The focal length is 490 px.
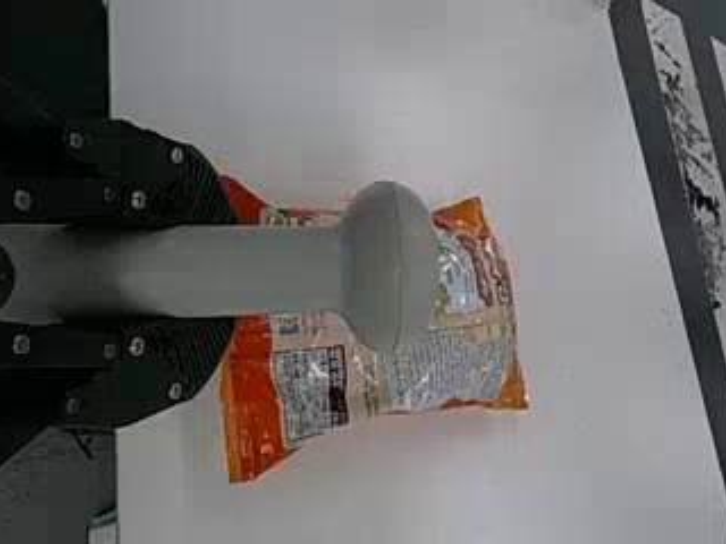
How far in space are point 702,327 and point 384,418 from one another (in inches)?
85.69

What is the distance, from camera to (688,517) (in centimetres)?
48.7

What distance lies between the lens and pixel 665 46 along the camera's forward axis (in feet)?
8.049

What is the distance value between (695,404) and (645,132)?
1.995 meters

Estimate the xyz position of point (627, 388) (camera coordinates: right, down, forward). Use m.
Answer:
(0.270, 0.119, 0.486)

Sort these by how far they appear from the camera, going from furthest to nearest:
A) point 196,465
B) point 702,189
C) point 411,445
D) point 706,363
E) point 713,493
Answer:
point 702,189, point 706,363, point 713,493, point 411,445, point 196,465

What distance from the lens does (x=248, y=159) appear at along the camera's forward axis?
351 millimetres

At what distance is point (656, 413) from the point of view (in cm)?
50.0

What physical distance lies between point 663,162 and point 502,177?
213.4cm

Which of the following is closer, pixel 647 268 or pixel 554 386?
pixel 554 386

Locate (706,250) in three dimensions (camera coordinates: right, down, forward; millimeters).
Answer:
(1587, -100, 2171)

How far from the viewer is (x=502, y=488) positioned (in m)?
0.384

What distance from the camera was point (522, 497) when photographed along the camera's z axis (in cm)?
39.2

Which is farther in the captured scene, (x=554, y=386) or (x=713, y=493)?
(x=713, y=493)

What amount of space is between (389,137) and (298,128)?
0.082 metres

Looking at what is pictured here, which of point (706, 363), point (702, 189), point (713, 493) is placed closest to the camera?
point (713, 493)

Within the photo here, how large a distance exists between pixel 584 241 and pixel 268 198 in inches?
13.34

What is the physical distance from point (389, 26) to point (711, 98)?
9.687 feet

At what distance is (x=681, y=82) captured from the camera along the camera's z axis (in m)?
2.447

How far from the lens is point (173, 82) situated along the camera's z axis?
33.7 centimetres

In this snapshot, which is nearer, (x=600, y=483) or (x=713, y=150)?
(x=600, y=483)

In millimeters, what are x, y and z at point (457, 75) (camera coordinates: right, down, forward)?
(92, -192, 475)

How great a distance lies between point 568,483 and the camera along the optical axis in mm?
418
